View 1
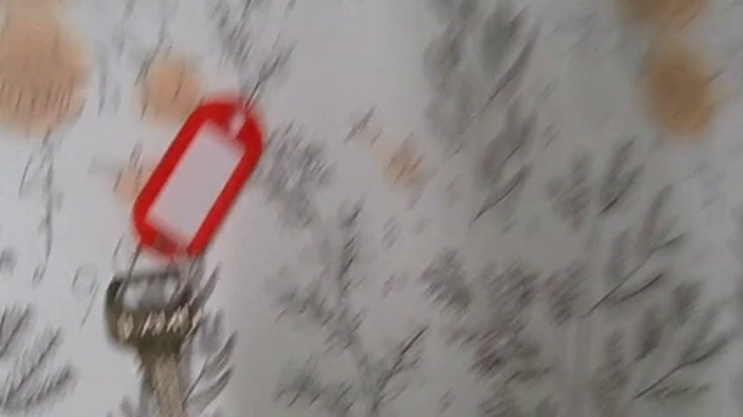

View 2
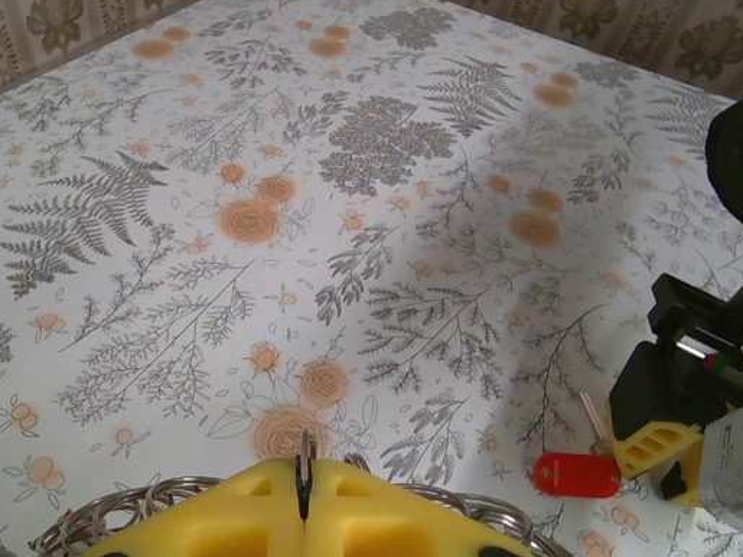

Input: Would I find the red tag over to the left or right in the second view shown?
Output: right
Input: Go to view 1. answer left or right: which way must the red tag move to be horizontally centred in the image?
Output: right
